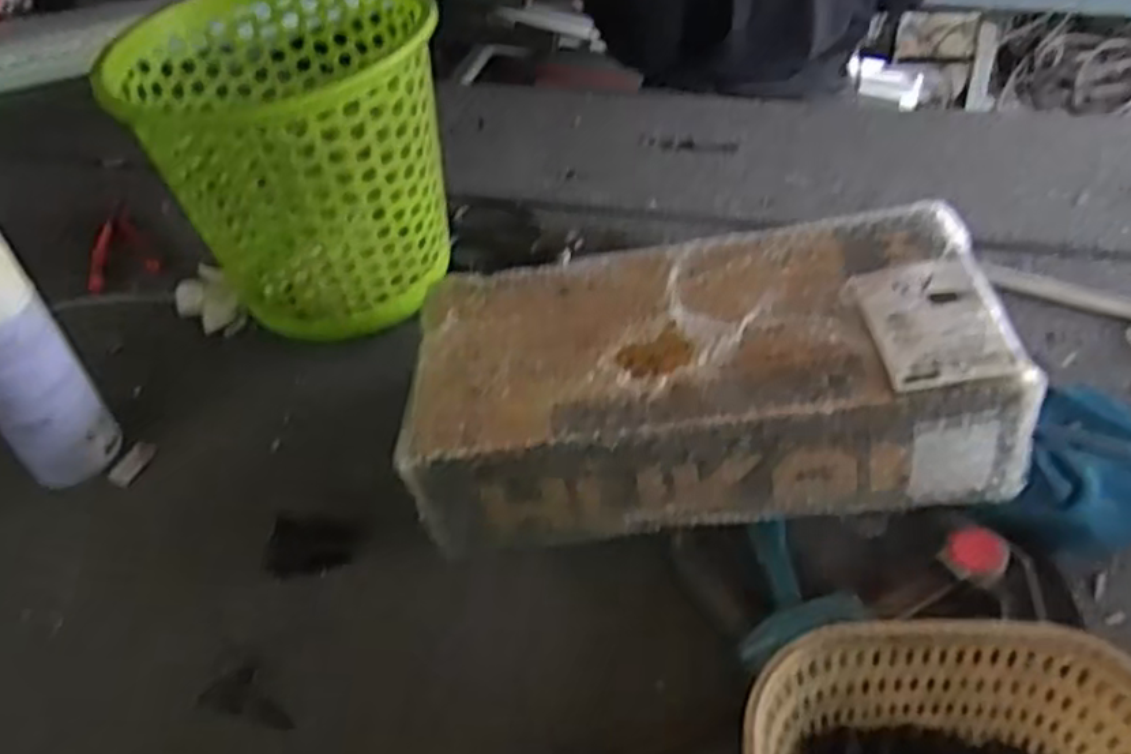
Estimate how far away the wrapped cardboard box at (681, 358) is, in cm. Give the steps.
Endpoints: (397, 438), (1045, 374)
True size ≈ 42.3 cm
Apparent size = √((1045 − 397)² + (438 − 374)²) = 651 px
Focal length ≈ 910 px
Depth = focal length × true size ÷ apparent size = 910 × 42.3 ÷ 651 = 59.1 cm
